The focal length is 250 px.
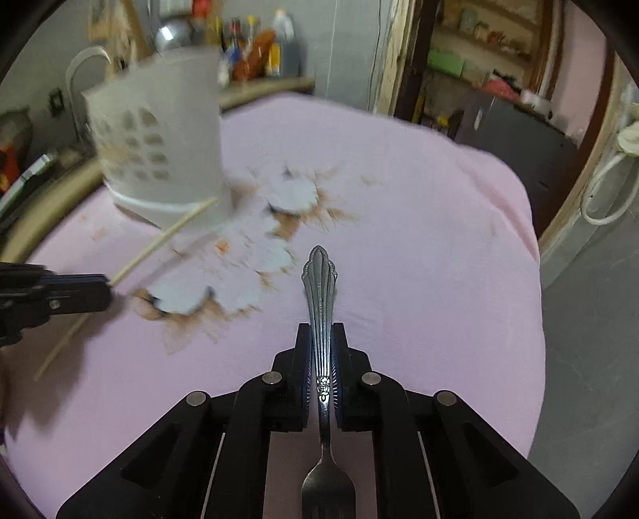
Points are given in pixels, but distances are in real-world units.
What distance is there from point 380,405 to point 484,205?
251 millimetres

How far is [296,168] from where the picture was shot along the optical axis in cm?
23.2

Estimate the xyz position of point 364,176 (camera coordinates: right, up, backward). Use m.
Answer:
(0.048, 0.091, -0.233)

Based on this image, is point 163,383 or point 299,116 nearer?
point 163,383

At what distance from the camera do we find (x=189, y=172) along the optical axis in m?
0.143

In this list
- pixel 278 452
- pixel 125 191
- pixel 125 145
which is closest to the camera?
pixel 278 452

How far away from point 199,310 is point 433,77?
6.767 feet

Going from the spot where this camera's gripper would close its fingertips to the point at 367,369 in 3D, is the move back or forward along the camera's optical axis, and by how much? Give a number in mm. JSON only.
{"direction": "back", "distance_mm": 43}

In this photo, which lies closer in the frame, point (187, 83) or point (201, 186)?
point (187, 83)

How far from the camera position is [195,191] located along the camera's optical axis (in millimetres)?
155

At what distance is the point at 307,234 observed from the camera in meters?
0.181

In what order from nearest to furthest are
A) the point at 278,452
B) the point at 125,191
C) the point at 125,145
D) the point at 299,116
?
the point at 278,452 → the point at 125,145 → the point at 125,191 → the point at 299,116

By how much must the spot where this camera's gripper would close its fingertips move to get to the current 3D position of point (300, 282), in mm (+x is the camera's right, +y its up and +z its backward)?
(-12, 26, -25)

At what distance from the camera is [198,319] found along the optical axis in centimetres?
13.1

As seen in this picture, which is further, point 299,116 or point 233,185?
point 299,116

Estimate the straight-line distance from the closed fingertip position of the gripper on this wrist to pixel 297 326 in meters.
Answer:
0.014

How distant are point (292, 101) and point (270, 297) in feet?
1.328

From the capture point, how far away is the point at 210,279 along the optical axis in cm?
14.7

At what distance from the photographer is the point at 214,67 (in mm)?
103

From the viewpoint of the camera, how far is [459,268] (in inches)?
6.51

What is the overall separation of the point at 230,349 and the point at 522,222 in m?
0.301

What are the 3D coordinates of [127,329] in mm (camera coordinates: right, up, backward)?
(-121, -40, -118)

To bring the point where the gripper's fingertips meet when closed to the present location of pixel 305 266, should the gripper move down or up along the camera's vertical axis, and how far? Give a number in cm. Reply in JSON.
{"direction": "up", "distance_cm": 3.7}

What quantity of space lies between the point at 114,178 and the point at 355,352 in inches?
9.61

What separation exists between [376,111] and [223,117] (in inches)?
19.62

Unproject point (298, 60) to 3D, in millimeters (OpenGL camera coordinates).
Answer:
(-57, 627, -551)

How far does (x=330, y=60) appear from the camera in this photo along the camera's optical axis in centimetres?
54.7
